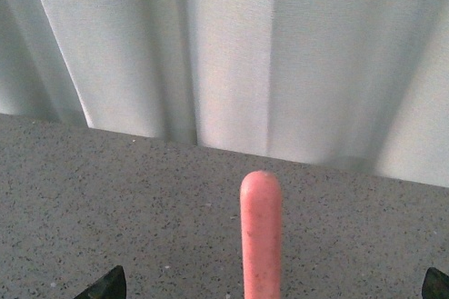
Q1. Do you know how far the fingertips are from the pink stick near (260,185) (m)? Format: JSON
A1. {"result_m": 0.044}

